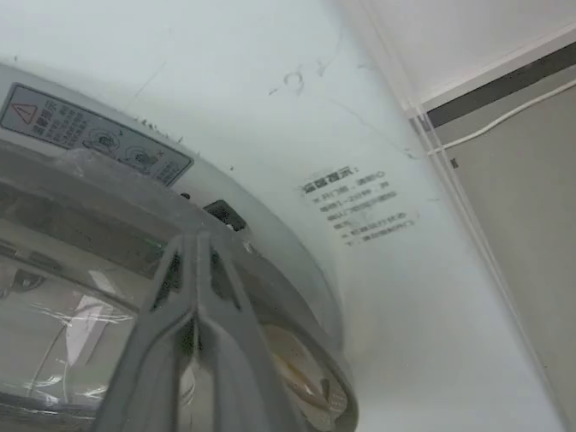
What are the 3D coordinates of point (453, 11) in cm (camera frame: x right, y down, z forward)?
(23.4, -29.7, 67.9)

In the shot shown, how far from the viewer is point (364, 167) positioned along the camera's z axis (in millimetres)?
163

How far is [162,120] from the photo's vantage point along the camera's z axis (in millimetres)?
142

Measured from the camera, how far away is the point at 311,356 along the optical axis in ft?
0.618

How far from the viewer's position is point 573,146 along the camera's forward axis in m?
0.695

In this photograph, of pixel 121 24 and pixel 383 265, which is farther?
pixel 383 265

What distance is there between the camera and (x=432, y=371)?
0.303m

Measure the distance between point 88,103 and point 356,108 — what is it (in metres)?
0.089

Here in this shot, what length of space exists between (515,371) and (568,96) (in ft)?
1.941

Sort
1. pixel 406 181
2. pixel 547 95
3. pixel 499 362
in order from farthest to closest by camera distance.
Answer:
pixel 547 95, pixel 499 362, pixel 406 181

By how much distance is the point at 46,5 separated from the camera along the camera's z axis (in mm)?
110

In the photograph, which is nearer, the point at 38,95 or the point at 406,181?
the point at 38,95

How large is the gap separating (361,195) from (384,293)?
7.4 cm

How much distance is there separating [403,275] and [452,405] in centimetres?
19.5

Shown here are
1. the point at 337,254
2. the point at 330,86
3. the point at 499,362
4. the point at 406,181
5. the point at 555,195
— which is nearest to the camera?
the point at 330,86

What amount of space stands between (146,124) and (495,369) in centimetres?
27.3

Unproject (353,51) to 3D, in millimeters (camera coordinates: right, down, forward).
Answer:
(18, -48, 130)

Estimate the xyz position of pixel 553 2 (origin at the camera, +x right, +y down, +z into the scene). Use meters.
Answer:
(0.369, -0.303, 0.684)

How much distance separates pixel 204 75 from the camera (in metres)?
0.131

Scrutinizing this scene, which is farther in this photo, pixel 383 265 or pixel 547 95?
pixel 547 95

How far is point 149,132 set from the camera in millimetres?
145

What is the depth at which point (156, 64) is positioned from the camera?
0.127m
